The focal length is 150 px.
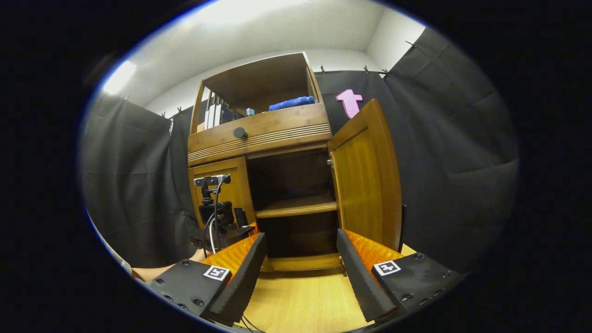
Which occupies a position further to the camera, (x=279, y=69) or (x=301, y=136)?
(x=279, y=69)

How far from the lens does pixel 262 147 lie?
1.426 feet

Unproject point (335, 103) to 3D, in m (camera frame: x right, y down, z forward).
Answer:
(0.251, -0.498, 0.855)

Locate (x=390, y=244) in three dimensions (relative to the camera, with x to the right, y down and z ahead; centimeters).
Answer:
(13.1, 12.0, 15.3)

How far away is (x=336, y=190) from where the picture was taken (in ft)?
1.356

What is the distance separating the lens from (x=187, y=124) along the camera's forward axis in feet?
2.795

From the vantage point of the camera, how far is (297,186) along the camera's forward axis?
0.799 m

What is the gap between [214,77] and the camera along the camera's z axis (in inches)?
21.60

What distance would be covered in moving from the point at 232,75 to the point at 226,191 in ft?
2.244

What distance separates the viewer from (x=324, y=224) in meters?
0.753

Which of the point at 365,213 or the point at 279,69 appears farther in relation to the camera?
the point at 279,69

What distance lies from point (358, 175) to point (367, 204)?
0.062 meters

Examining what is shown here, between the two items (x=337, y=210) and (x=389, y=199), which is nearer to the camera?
(x=389, y=199)

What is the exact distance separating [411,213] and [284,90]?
1251mm

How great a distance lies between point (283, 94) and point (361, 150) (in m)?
0.881

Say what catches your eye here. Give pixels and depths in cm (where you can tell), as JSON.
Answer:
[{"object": "round dark knob", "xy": [240, 132], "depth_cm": 41.3}, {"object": "blue towel", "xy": [291, 102], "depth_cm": 47.6}, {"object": "light wooden tabletop", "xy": [300, 300]}, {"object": "inner shelf", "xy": [296, 207], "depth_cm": 49.8}]

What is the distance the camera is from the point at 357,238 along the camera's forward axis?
117mm

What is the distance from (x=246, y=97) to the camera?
0.855 metres
